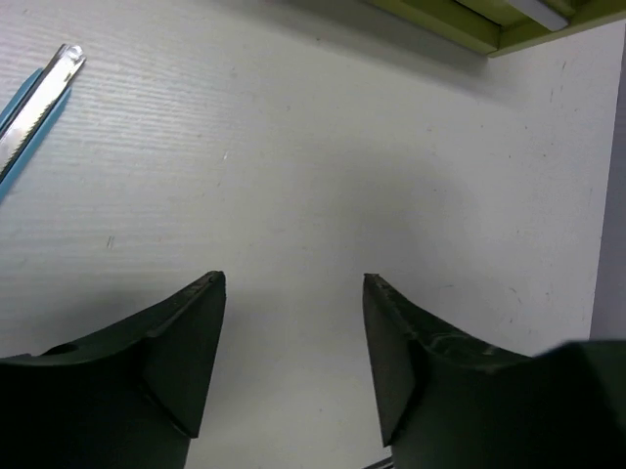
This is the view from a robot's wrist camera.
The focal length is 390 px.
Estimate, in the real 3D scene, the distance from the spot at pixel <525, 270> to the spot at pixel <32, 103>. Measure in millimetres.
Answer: About 482 mm.
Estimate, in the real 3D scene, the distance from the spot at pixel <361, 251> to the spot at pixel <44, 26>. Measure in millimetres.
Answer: About 236 mm.
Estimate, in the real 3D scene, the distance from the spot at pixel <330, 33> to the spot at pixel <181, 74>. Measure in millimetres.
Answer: About 113 mm.
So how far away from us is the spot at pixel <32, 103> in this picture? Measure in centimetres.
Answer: About 17.7 cm.
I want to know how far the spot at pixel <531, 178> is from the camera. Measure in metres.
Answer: About 0.433 m.
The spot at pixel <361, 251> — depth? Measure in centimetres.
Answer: About 30.4 cm.
